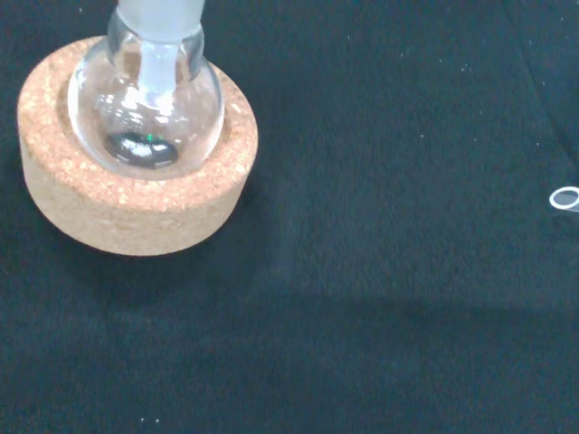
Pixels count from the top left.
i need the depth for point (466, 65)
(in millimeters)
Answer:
310 mm.
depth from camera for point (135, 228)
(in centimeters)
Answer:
17.0 cm.
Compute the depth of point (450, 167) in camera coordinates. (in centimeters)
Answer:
25.9 cm.
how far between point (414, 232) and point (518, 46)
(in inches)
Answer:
6.9 in.
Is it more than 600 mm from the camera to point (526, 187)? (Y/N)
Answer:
N.
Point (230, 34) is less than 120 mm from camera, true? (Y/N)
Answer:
N.
